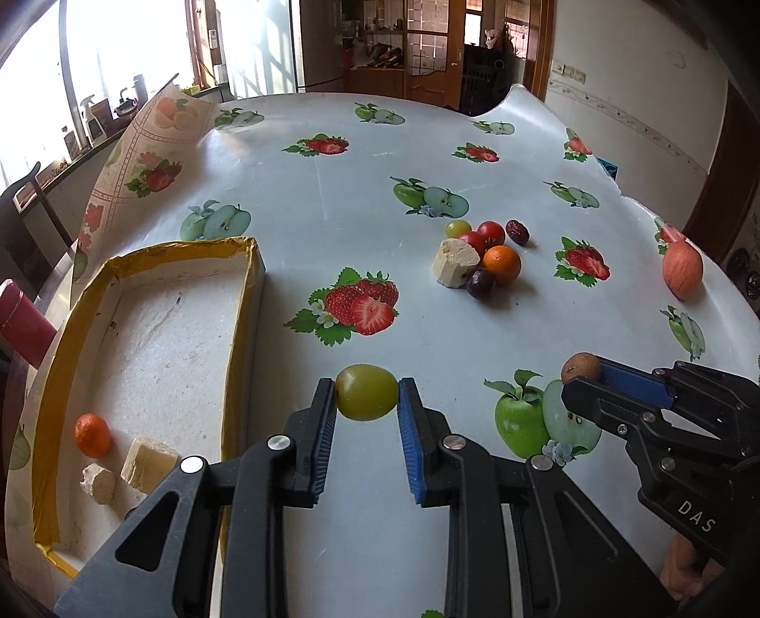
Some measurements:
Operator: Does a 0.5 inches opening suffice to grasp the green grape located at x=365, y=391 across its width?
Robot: No
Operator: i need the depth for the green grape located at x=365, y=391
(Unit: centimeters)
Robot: 11.0 centimeters from the camera.
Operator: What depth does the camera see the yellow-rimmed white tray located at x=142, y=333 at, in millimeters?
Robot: Its depth is about 213 millimeters.
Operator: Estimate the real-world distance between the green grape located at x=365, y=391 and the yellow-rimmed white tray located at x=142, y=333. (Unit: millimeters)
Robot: Around 232 millimeters.
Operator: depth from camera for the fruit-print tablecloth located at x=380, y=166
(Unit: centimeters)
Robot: 34.7 centimeters.
